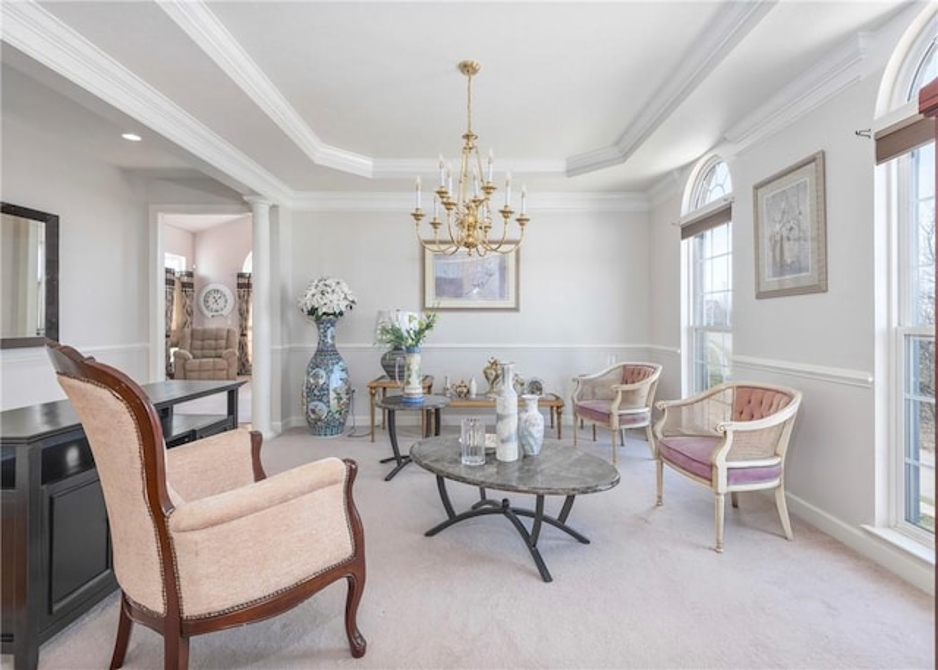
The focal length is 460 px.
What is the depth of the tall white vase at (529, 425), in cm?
251.6
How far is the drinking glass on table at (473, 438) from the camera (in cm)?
243.6
